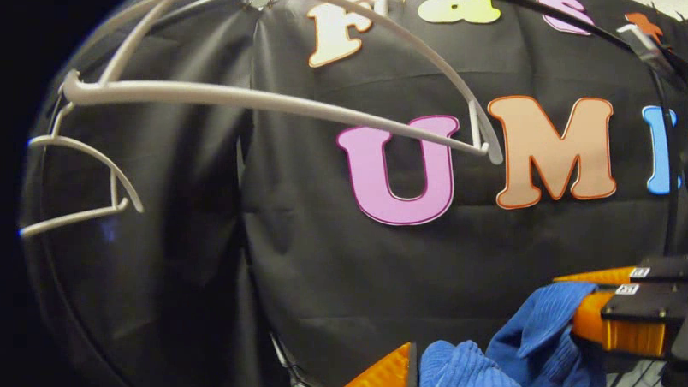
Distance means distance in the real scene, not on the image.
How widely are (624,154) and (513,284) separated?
1.652ft

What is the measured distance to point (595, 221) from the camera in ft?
1.469

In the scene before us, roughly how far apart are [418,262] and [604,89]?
74.5 cm

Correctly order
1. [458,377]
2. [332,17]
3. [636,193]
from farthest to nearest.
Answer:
[332,17], [636,193], [458,377]

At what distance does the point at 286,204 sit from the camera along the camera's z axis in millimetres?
736

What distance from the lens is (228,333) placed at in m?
0.628

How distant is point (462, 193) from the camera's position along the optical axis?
575 millimetres

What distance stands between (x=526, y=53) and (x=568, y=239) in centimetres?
56.2

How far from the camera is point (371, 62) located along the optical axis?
663mm

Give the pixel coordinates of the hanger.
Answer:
[262,93]

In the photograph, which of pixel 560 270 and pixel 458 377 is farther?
pixel 560 270

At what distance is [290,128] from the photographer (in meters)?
0.739

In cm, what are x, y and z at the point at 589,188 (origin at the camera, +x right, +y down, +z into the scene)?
(57.1, -3.0, 45.8)

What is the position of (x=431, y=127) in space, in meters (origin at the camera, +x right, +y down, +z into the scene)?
(0.199, -0.183, 0.610)

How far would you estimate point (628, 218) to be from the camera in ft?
1.327

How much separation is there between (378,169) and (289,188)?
249mm

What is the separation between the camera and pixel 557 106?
1.617 ft
